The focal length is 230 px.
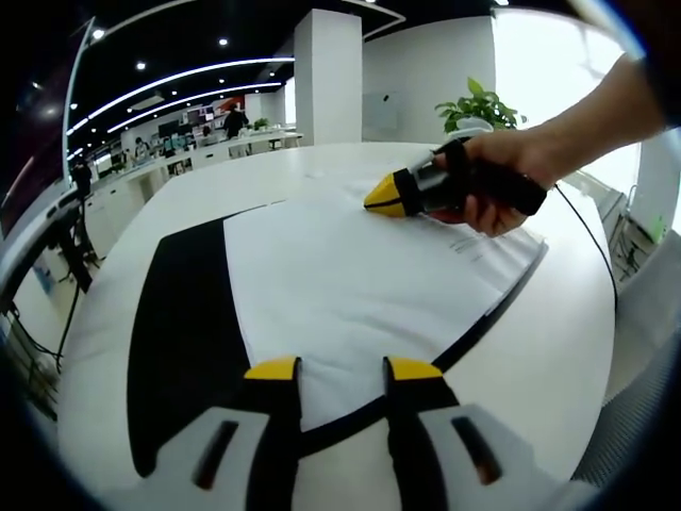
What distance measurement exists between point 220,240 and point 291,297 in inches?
5.73

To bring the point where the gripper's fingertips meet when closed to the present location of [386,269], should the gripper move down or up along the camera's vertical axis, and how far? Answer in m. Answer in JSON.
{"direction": "up", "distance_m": 0.046}

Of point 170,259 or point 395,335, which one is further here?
point 170,259

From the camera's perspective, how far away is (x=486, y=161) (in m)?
0.172

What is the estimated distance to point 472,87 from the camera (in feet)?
2.096

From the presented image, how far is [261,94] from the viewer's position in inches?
206.98

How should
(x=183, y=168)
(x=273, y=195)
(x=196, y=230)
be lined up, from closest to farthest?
1. (x=196, y=230)
2. (x=273, y=195)
3. (x=183, y=168)

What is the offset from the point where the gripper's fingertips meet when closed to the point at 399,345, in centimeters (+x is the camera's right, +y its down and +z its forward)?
(3.2, -0.3, 1.3)

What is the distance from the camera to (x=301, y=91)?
236.2cm

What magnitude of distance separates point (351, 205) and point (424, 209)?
101 millimetres

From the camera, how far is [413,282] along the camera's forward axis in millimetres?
172

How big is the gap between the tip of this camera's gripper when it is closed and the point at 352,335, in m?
0.022

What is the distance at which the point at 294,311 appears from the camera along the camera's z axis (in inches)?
6.11

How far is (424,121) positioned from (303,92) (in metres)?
1.648

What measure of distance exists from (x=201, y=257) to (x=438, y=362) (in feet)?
0.815

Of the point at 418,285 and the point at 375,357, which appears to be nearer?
the point at 375,357

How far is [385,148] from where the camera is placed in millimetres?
897

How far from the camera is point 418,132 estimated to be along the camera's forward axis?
2.629 meters

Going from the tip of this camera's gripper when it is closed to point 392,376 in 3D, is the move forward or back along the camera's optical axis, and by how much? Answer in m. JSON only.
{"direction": "back", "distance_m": 0.028}

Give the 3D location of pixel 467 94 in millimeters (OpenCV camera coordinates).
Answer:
(1468, -1899, 1818)

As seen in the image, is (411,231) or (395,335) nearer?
(395,335)

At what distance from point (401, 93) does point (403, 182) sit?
11.072 feet

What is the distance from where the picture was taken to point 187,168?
157.91 inches

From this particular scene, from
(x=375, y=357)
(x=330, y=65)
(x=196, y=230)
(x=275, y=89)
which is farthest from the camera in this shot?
(x=275, y=89)

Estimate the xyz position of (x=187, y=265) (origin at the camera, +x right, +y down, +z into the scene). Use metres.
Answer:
(-0.172, 0.011, 0.205)

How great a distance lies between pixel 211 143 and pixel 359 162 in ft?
12.739

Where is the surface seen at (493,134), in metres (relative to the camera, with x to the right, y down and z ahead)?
(0.145, -0.117, 0.157)
